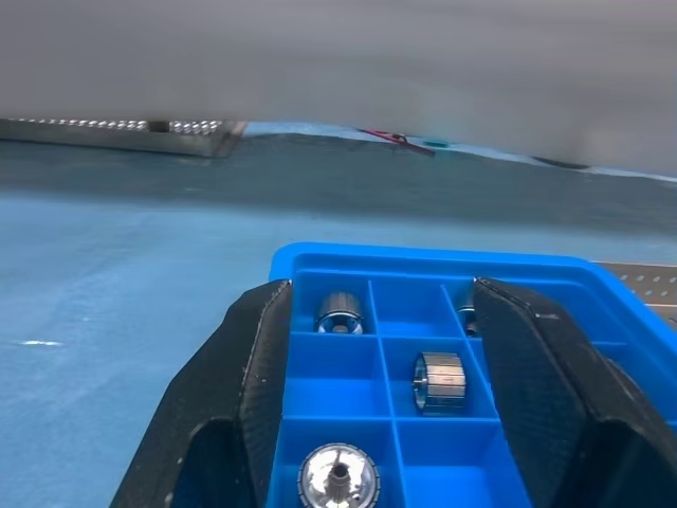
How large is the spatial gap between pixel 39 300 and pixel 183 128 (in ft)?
1.28

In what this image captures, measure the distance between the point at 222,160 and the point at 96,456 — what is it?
445mm

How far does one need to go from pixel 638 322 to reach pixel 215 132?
557 millimetres

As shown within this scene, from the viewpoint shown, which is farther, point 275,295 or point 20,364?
point 20,364

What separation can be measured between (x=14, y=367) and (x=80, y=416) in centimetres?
6.2

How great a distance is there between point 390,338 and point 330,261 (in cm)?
6.8

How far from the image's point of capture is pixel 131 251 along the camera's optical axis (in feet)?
1.18

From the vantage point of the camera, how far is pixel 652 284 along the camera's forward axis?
0.35 metres

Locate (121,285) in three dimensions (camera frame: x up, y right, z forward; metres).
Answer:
(-0.023, -0.169, 0.317)

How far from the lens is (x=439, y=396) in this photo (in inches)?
8.67

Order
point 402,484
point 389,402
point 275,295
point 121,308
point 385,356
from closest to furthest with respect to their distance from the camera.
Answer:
point 275,295 < point 402,484 < point 389,402 < point 385,356 < point 121,308

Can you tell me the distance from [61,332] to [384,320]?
21.4cm

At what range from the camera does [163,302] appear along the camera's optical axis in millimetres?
304

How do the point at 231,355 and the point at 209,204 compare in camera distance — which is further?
the point at 209,204

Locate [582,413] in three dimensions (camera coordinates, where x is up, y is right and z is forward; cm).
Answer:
(-2.4, 3.6, 6.1)

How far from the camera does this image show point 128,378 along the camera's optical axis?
0.24 meters

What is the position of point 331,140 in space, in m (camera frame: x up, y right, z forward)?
(0.194, -0.016, 0.704)

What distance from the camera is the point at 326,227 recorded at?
0.43 meters

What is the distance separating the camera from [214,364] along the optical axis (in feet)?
0.23

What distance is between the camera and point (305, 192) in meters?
0.50

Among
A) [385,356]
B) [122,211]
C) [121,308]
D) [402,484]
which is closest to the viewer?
[402,484]

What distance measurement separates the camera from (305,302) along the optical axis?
0.929 feet

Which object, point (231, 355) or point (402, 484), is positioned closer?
point (231, 355)
